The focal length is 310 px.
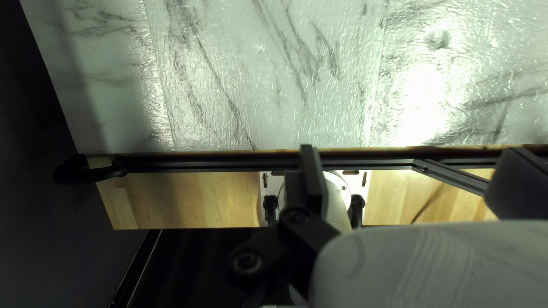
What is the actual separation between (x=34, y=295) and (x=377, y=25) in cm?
68.2

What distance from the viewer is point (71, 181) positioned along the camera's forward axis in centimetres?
48.1

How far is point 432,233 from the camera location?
3.18 inches

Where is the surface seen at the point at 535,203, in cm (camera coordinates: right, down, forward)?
(10.1, 1.6, 12.2)

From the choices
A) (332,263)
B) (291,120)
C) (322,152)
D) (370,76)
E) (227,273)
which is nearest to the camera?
(332,263)

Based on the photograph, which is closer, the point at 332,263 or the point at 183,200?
the point at 332,263

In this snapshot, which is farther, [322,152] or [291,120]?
[322,152]

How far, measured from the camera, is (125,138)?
488mm

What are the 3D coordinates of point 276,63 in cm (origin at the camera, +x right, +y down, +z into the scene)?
(0.2, -13.4, 42.9)

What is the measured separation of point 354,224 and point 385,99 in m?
0.23

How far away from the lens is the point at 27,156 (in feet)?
1.72

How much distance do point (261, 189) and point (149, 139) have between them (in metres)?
0.20

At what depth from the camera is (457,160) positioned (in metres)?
0.49

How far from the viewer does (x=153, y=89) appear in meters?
0.45

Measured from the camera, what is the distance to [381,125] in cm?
47.5

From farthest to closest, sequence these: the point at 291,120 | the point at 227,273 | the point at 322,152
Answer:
1. the point at 322,152
2. the point at 291,120
3. the point at 227,273

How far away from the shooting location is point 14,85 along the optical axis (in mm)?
501

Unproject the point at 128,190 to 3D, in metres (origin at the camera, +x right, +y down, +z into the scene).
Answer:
(-0.256, 0.050, 0.550)

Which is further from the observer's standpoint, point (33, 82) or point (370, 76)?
point (33, 82)

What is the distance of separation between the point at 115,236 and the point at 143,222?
0.756ft

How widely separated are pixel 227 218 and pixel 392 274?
1.726 feet

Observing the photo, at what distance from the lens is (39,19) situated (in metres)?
0.40

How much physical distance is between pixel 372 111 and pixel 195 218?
1.185 feet
